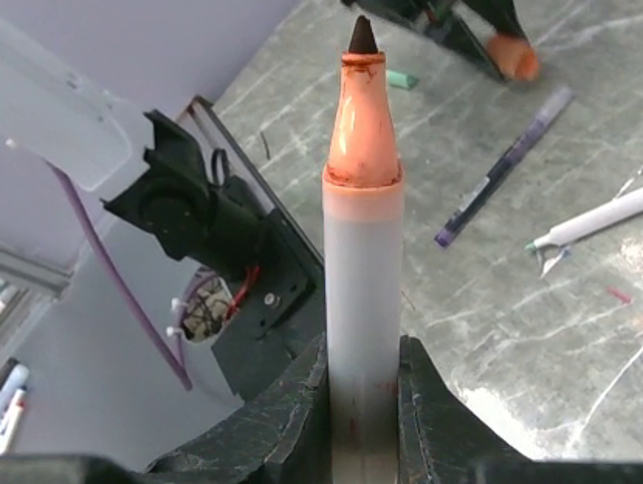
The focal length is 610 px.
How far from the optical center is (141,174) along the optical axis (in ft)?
1.51

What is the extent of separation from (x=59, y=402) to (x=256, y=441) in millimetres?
696

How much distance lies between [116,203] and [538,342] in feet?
1.04

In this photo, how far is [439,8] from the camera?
0.39 metres

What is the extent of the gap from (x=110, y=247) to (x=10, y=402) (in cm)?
21.9

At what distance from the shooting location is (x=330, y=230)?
0.11 meters

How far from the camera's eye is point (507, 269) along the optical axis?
0.39 metres

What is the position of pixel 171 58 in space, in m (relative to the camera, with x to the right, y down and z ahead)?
(-0.176, -0.217, 0.757)

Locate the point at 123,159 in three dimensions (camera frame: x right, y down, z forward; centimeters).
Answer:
(-13.8, -5.8, 44.9)

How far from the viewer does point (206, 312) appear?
586 mm

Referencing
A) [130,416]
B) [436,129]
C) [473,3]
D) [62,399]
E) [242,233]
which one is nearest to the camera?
[473,3]

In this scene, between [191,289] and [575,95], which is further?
[191,289]

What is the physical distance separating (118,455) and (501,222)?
41.9 centimetres

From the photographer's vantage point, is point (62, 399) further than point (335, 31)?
Yes

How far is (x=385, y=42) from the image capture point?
23.23 inches

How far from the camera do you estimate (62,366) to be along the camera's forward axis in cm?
73.2

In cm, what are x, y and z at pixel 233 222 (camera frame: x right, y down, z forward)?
(-7.4, -1.6, 53.5)

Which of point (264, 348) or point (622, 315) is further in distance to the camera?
point (264, 348)

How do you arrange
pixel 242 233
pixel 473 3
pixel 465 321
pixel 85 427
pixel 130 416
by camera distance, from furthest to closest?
pixel 85 427 → pixel 130 416 → pixel 242 233 → pixel 473 3 → pixel 465 321

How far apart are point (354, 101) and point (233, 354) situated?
455 mm

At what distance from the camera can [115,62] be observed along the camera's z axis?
2.416 ft

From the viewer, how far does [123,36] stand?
0.73m

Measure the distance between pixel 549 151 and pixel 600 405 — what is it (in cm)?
18.0
